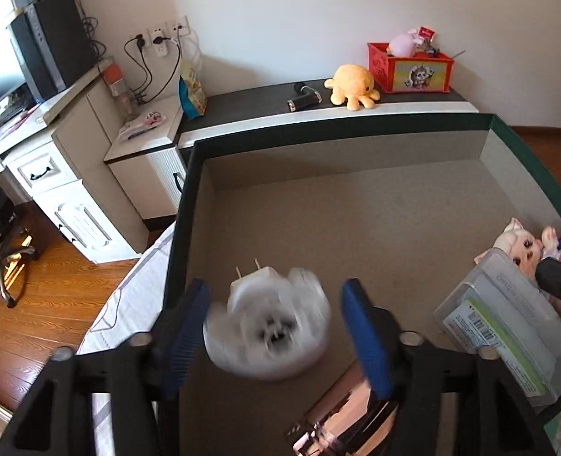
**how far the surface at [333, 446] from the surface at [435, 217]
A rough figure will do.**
around 18cm

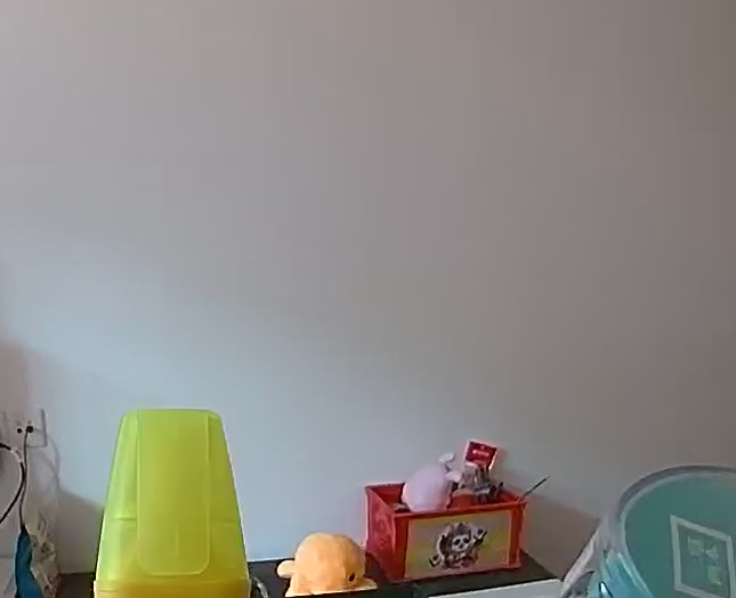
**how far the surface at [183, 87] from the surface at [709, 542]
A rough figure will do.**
around 159cm

